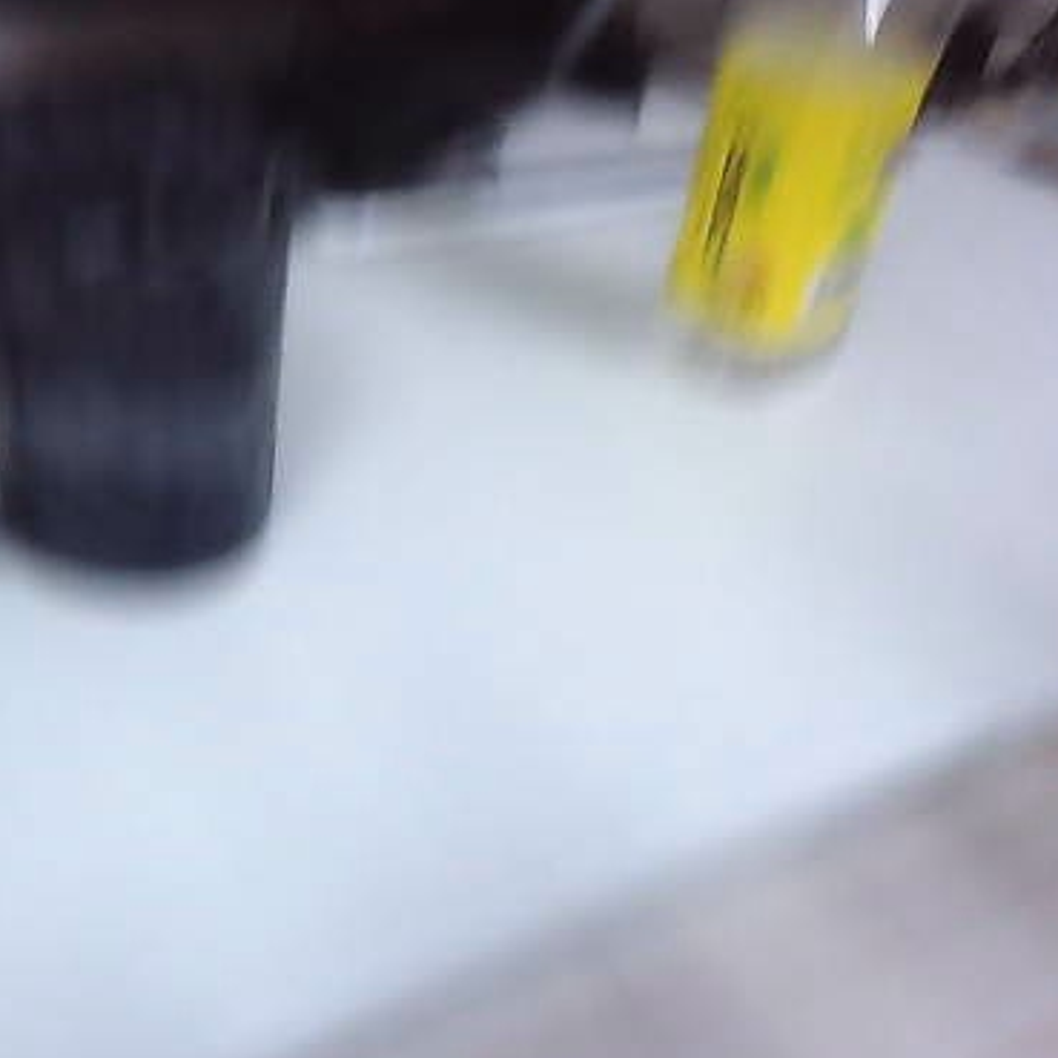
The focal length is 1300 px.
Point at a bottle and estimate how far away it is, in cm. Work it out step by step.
Position in the image: (830, 44)
Edge pixels: (707, 129), (884, 188)
Size in the image = sqrt((884 - 707)^2 + (188 - 129)^2) = 187 px
Actual size: about 5.7 cm
Depth = focal length * actual size / size in the image = 1300 * 5.7 / 187 = 39.6 cm
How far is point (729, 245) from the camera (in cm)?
42.4
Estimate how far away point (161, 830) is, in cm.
28.3
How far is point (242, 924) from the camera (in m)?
0.266
